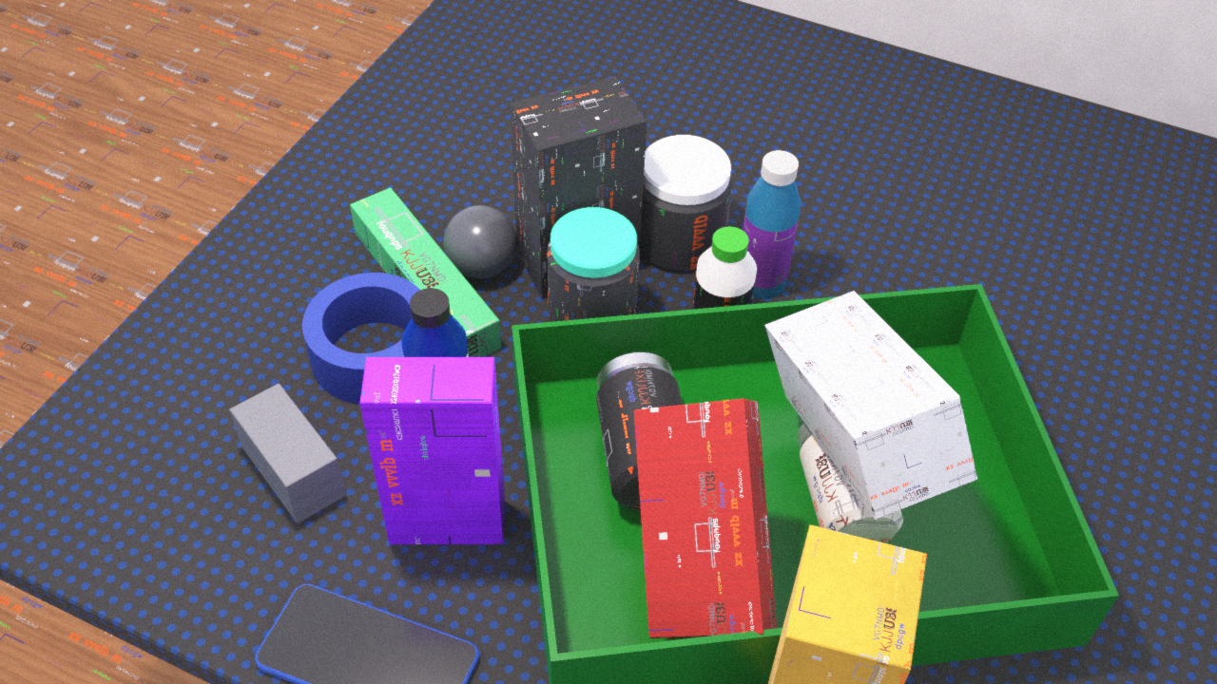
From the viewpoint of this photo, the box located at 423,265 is one thousand one hundred thirty-six millimetres away.
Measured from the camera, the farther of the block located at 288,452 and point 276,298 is point 276,298.
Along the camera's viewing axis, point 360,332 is one thousand one hundred thirty-four millimetres out.
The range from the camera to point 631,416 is nine hundred ninety-four millimetres.
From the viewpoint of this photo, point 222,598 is nine hundred sixty-two millimetres away.
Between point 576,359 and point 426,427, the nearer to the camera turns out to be point 426,427.
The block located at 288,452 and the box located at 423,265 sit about two hundred thirty-one millimetres from each other.
